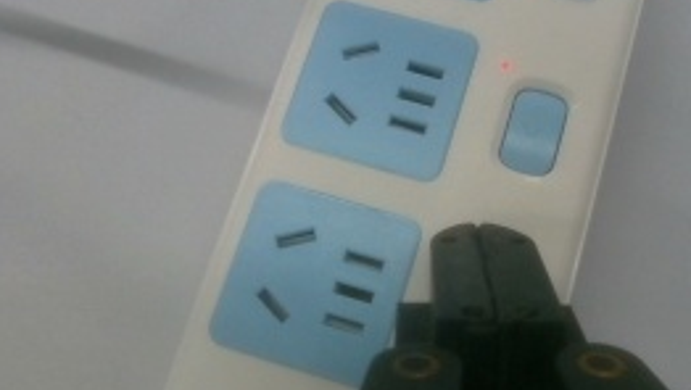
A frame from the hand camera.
From where the camera is, is the spot at pixel <138, 299> the more distant one compared to the white power strip seen at <423, 127>?
[A] Yes
[B] No
[A]
Depth of the spot at pixel <520, 293> from the viewer?
[A] 15.2 centimeters
[B] 7.8 centimeters
[B]
The spot at pixel <212, 130> or the spot at pixel <307, 249>: which one is farther away from the camera?
[A] the spot at pixel <307, 249>
[B] the spot at pixel <212, 130>
[B]
How much distance separates the camera from the spot at pixel <265, 96>?
[A] 15.8 centimeters
[B] 8.1 centimeters
[A]
The spot at pixel <594, 217> is less than 6 centimeters from camera, true?
[A] No
[B] Yes
[A]
Determine the distance from the spot at pixel <212, 130> to the white power strip seen at <423, 127>.
[A] 14.2 centimeters
[B] 6.5 centimeters
[B]
How far back from the lens is the spot at pixel <104, 212>?
[A] 8.7 centimeters
[B] 15.6 centimeters
[C] 4.8 centimeters
[D] 2.7 centimeters
[B]
